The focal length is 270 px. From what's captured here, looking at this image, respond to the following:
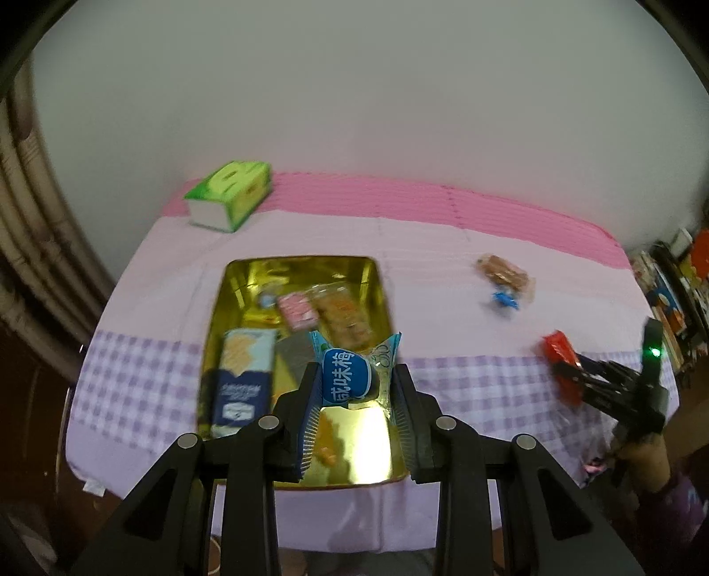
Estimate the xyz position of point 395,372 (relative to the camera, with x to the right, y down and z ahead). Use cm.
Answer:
(1.7, 3.1, 11.1)

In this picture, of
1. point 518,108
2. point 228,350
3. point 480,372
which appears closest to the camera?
point 228,350

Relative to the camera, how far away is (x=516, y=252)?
42.3cm

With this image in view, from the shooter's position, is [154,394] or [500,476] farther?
[154,394]

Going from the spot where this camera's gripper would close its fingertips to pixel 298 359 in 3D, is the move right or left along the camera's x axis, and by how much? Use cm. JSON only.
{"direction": "left", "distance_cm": 5.3}

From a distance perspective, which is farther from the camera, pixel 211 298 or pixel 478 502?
pixel 211 298

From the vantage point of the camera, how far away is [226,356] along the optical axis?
0.252 metres

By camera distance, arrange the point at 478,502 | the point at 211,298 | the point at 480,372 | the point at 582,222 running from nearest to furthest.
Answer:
the point at 478,502 → the point at 480,372 → the point at 211,298 → the point at 582,222

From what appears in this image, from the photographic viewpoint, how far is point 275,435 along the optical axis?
73 millimetres

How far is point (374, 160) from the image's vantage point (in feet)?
1.605

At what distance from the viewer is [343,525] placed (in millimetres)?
179

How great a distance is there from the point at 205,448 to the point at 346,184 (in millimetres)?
498

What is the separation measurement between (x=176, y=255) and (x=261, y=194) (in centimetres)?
17.8

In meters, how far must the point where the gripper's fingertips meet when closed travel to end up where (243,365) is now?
0.164

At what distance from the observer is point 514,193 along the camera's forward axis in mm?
524

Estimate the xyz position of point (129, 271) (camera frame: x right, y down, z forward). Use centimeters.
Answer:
(-35.9, -4.5, 32.2)

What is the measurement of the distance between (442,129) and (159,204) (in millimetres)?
678

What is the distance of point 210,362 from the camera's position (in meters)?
0.228

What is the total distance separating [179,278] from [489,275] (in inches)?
17.87

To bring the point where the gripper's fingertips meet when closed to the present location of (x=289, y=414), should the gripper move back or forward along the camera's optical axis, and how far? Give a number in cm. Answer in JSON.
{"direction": "back", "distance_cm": 4.6}

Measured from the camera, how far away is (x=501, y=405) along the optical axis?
0.257 metres

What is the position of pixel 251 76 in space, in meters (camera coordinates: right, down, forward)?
(-0.180, -0.390, 0.330)

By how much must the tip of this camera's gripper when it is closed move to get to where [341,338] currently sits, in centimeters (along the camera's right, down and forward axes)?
(-1.3, 0.5, 14.7)

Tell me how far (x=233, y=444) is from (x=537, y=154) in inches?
26.49

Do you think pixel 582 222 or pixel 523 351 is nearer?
pixel 523 351

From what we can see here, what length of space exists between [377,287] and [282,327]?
0.114m

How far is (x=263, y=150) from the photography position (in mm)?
462
